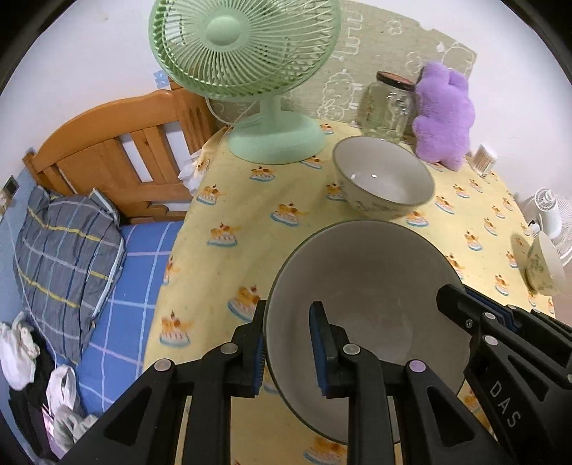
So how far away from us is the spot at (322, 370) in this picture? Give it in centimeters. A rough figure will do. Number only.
7
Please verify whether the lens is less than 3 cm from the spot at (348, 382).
no
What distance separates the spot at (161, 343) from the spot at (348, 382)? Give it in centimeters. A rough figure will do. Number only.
19
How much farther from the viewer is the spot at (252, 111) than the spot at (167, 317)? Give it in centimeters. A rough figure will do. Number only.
18
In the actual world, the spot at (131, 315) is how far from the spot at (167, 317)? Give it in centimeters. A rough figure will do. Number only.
43
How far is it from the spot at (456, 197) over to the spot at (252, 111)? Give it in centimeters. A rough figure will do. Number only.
42
